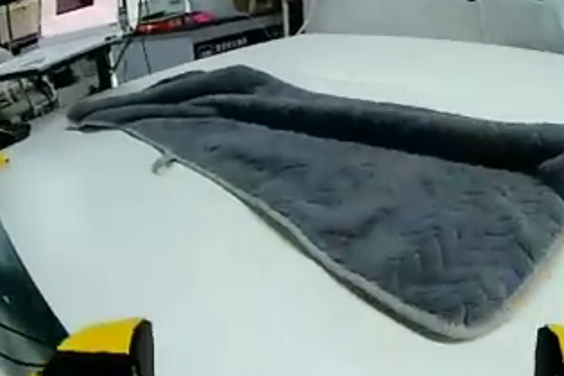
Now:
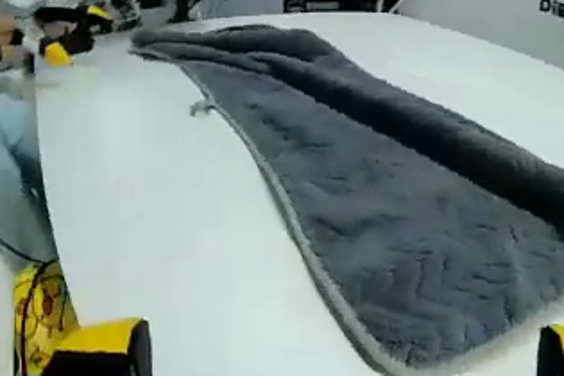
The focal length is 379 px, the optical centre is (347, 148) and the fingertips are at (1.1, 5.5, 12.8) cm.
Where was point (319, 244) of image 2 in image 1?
[336, 251]
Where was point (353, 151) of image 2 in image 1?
[328, 163]
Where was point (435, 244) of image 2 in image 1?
[441, 218]
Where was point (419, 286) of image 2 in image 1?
[443, 257]
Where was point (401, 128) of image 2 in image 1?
[366, 130]
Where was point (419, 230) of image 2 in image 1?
[418, 211]
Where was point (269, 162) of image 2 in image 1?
[252, 194]
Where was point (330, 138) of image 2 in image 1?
[302, 158]
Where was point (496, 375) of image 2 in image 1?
[533, 314]
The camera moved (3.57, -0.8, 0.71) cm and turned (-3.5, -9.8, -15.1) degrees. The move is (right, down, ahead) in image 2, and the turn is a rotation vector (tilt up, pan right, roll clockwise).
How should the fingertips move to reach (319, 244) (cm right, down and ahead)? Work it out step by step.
Match in image 1: (336, 251)
Lens distortion: small
With the camera's turn undone = (336, 251) rotated by (3.5, 9.8, 15.1) degrees = (377, 229)
Parallax in x = 377 - 319 = 58 px
Pixels from centre = 377 - 347 = 30 px
Depth = (focal length * move right - pixels from centre * move ahead) / parallax = (379 * 3.57 - 30 * 0.71) / 58 = (1353.03 - 21.3) / 58 = 1331.73 / 58 = 23.0 cm
Right of the camera = (x - centre x) * depth / focal length = (319 - 347) * 23.0 / 379 = -1.7 cm
Down from the camera = (y - centre y) * depth / focal length = (244 - 148) * 23.0 / 379 = 5.8 cm
Offset = (right, down, depth) - fingertips = (-1.7, 5.8, 23.0) - (1.1, 5.5, 12.8) = (-2.8, 0.3, 10.2) cm
Between the fingers? no
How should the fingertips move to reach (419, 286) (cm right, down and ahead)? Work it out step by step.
Match in image 1: (443, 257)
Lens distortion: small
With the camera's turn undone = (443, 257) rotated by (3.5, 9.8, 15.1) degrees = (482, 268)
Parallax in x = 482 - 419 = 63 px
Pixels from centre = 482 - 347 = 135 px
Depth = (focal length * move right - pixels from centre * move ahead) / parallax = (379 * 3.57 - 135 * 0.71) / 63 = (1353.03 - 95.85) / 63 = 1257.18 / 63 = 20.0 cm
Right of the camera: about 4.0 cm
Down from the camera: about 7.7 cm
Offset = (right, down, depth) - fingertips = (4.0, 7.7, 20.0) - (1.1, 5.5, 12.8) = (2.9, 2.2, 7.2) cm
Between the fingers? no
